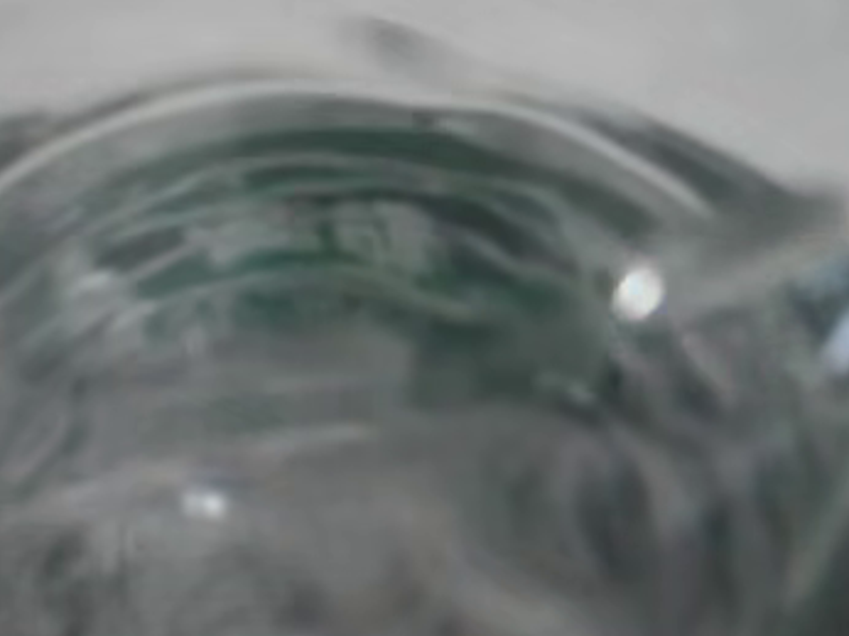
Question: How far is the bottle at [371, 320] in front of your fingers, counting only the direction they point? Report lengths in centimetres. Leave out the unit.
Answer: 9.1

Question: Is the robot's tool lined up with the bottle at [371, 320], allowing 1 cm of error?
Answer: No.

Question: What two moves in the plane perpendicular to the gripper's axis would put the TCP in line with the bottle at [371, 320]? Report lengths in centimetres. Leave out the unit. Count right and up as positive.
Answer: (1.1, -2.9)

